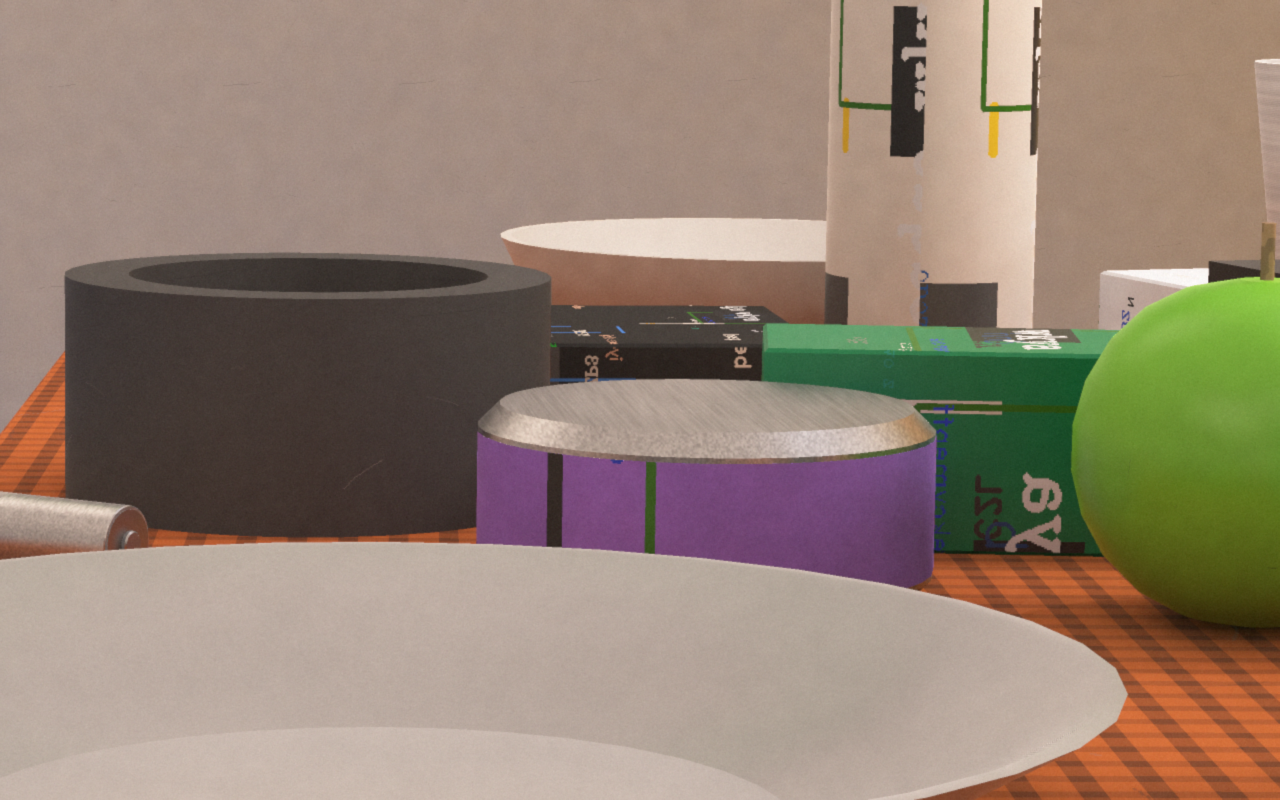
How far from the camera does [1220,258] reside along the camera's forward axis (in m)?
4.124

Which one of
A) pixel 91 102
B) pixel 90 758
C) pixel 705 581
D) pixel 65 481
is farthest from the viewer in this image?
pixel 91 102

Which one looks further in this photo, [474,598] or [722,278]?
[722,278]

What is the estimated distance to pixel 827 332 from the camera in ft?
2.575

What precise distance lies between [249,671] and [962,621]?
4.30 inches

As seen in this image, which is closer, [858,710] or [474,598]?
[858,710]

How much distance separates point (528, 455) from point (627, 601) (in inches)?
3.69

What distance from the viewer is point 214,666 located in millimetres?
581

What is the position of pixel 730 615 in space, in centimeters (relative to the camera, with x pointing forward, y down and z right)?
(58.4, 3.3, 1.4)

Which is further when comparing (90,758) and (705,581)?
(705,581)

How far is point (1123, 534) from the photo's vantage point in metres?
0.671

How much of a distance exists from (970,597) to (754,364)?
0.167 m

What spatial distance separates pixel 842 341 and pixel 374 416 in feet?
0.312

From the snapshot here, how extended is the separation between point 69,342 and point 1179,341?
249 millimetres

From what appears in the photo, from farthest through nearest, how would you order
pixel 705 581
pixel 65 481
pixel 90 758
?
pixel 65 481, pixel 705 581, pixel 90 758

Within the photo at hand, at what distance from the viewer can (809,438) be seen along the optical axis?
67.4 cm

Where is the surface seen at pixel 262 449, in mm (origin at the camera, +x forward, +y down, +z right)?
(764, 10, -75)

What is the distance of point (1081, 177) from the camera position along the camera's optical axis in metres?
4.017

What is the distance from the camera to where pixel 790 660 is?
57.0 centimetres

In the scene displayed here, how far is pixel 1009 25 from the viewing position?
94.9 cm

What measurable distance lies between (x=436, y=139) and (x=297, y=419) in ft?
9.445

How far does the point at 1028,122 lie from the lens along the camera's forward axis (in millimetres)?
960

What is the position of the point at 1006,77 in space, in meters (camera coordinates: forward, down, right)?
(0.951, -0.080, 0.091)
